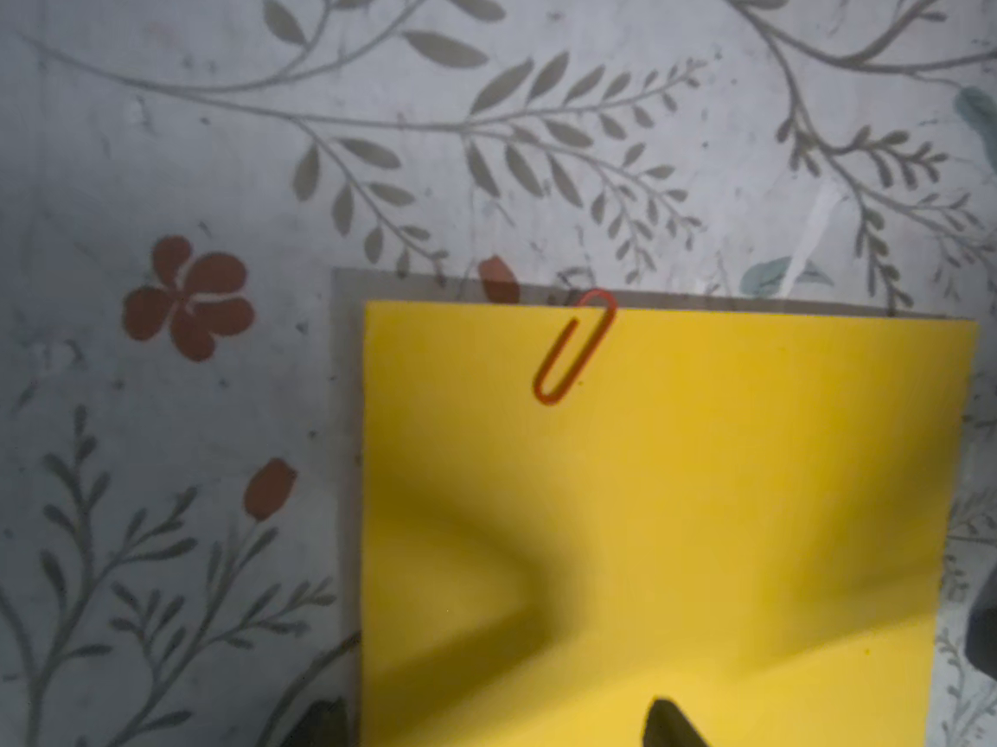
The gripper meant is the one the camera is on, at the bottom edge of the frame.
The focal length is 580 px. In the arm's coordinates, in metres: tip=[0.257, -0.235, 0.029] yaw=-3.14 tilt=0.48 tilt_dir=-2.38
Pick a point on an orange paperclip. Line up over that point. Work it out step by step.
Orange paperclip: at (549, 399)
Where the gripper would land: (462, 680)
Gap right in the picture ≈ 0.017 m
Gap up in the picture ≈ 0.049 m
Picture right, in the arm's axes = (cos(yaw), sin(yaw)) = (cos(-3.14), sin(-3.14)) = (-1.000, -0.002)
Picture up, in the arm's axes = (-sin(yaw), cos(yaw)) = (0.002, -1.000)
Move = gap right · picture right + gap up · picture up = 0.017 · (-1.000, -0.002) + 0.049 · (0.002, -1.000) = (-0.017, -0.049) m
Target = tip + move = (0.257, -0.235) + (-0.017, -0.049) = (0.240, -0.284) m
Length of the move = √((-0.017)² + (-0.049)²) = 0.052 m
Lined up before the move (within 0.02 m)? 0.052 ≥ 0.02, so no
